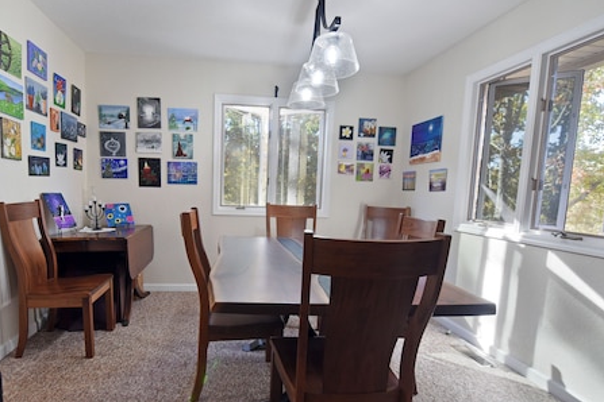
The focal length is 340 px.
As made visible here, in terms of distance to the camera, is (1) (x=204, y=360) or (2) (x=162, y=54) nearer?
(1) (x=204, y=360)

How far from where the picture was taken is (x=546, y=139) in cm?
234

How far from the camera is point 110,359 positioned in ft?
6.12

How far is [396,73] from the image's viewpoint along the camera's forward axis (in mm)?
3731

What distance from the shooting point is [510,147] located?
2.62 m

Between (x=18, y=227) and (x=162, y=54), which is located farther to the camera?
(x=162, y=54)

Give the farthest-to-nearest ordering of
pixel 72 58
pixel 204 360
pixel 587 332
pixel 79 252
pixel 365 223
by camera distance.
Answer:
pixel 365 223 > pixel 72 58 > pixel 79 252 > pixel 587 332 > pixel 204 360

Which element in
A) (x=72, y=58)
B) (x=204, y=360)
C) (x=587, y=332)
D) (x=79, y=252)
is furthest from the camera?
(x=72, y=58)

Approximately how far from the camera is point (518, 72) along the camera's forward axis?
8.49 ft

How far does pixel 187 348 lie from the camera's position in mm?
2093

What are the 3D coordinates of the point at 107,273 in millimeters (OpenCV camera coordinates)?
(-1541, 570, 2422)

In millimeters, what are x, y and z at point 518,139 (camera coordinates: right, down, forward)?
(1437, -400, 2549)

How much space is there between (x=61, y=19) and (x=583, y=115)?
3554 mm

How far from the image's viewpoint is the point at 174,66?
325cm

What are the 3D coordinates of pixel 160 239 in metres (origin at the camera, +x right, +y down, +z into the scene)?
(-1.47, 0.40, 3.25)

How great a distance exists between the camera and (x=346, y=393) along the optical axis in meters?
1.07

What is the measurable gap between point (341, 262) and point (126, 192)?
2.92 m

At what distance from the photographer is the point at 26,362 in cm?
174

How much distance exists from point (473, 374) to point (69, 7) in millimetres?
3658

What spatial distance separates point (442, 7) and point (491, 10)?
0.34 metres

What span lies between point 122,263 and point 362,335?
7.01ft

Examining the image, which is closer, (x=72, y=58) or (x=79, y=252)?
(x=79, y=252)

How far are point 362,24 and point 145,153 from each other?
2202 mm
